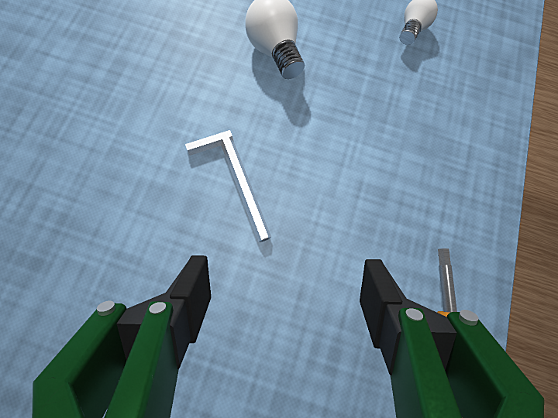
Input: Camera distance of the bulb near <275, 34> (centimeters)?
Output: It's 20 centimeters away.
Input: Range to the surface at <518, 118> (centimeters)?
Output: I'd say 23 centimeters.
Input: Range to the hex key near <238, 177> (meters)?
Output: About 0.19 meters.
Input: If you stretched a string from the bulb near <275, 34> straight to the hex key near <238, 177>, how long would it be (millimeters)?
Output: 94 millimeters
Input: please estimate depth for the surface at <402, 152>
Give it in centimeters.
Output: I'd say 21 centimeters.
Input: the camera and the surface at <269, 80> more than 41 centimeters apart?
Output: nope
